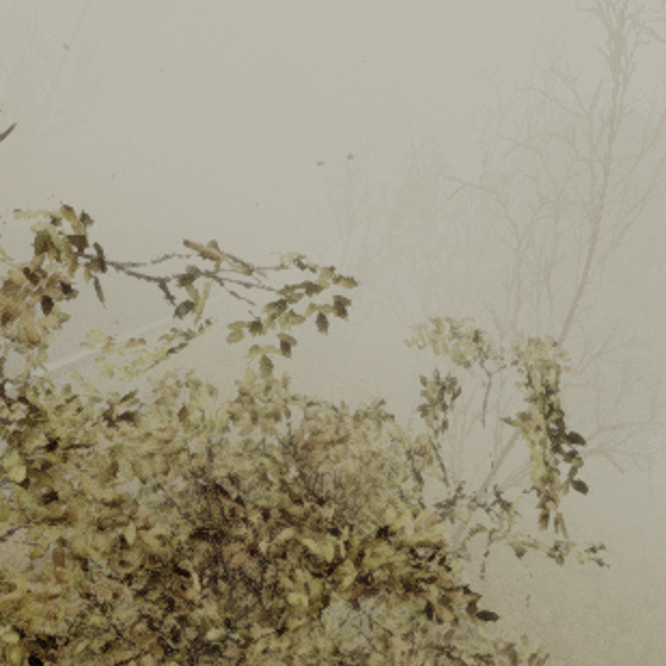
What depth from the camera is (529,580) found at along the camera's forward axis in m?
15.3

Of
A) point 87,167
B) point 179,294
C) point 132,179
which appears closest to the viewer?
point 179,294

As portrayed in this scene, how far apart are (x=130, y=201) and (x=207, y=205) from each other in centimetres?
2850

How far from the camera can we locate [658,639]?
47.8 feet

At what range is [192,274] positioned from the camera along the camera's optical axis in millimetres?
2980

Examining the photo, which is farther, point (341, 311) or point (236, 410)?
point (236, 410)

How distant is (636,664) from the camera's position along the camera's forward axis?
14.3 meters

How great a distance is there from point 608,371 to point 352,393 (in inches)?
465

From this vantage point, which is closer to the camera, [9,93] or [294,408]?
[294,408]

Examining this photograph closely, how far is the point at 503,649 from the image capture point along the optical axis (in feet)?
19.8

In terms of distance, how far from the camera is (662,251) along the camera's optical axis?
2561cm

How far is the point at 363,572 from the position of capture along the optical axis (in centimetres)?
339

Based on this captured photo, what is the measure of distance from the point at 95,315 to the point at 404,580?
18329 millimetres

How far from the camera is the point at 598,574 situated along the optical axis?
16.9 metres

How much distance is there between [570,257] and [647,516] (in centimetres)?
1122

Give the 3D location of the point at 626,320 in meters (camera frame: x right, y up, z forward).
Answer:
(11.43, 0.51, 25.67)

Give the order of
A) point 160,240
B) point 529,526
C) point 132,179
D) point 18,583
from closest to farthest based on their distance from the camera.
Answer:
point 18,583
point 529,526
point 160,240
point 132,179

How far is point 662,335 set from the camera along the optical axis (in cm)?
2564

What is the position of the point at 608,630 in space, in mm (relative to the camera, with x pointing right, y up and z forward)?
(6220, -6643, 15076)

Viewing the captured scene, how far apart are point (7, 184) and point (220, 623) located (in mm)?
32510

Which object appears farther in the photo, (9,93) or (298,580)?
(9,93)

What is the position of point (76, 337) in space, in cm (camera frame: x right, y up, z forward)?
(-627, -8, 1797)

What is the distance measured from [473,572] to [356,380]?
1305cm
